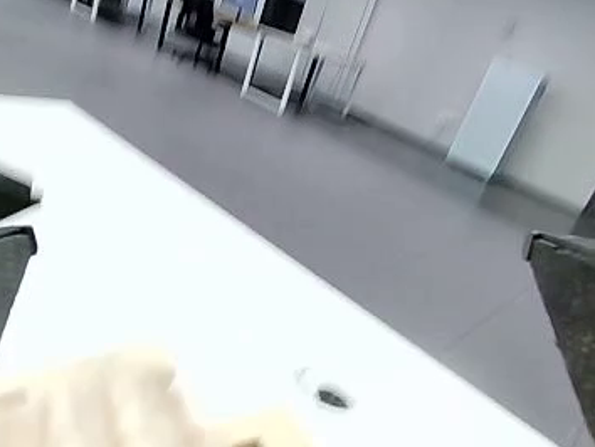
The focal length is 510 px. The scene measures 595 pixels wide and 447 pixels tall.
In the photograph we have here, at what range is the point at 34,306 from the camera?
0.43 m

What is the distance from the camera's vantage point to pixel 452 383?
0.54m

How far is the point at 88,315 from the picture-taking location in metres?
0.44

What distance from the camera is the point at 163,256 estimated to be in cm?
56.8

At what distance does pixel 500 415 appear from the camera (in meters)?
0.52

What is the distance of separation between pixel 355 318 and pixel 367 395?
4.92 inches

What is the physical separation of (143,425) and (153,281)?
478 millimetres

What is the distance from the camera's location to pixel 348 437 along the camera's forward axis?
0.42m

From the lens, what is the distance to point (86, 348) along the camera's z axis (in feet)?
1.34

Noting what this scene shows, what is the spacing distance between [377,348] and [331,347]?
57 mm

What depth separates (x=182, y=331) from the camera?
1.522ft

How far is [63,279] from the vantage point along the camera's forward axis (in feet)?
1.55

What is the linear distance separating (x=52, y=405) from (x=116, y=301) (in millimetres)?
442

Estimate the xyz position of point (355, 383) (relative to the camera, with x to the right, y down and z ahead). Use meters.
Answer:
(0.054, 0.151, 0.485)

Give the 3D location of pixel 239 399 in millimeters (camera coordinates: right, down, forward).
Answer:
(-47, 141, 411)

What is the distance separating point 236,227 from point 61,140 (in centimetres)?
31.5

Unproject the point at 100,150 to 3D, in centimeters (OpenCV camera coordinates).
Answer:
(-31.3, -11.6, 79.8)
